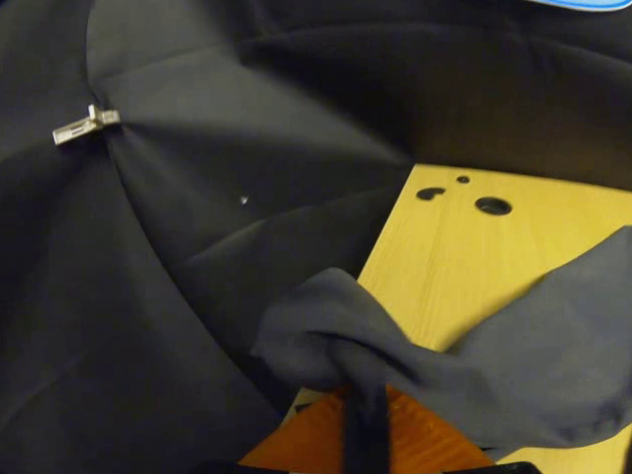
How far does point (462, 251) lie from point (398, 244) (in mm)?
76

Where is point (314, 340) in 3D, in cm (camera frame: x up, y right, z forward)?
(-5.7, -0.2, 14.9)

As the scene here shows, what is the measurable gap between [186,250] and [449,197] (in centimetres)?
40.7

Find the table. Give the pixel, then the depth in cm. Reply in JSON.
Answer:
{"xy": [493, 205], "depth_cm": 40.1}

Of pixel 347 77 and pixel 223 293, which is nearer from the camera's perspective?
pixel 347 77

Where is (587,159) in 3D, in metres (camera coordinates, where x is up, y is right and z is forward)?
(0.154, 0.436, 0.373)

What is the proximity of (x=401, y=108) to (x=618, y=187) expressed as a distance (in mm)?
429

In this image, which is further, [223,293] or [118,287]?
[223,293]

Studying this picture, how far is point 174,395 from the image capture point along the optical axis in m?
0.435

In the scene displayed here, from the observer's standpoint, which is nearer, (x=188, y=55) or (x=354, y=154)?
(x=188, y=55)

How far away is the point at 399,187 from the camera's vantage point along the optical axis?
558mm

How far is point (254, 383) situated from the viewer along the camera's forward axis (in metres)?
0.553

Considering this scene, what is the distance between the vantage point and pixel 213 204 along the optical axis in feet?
1.579

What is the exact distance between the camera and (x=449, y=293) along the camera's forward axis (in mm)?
284

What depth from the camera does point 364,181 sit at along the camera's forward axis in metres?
0.542

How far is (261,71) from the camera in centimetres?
43.9

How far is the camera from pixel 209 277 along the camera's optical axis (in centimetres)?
49.9

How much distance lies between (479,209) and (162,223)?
1.495 feet
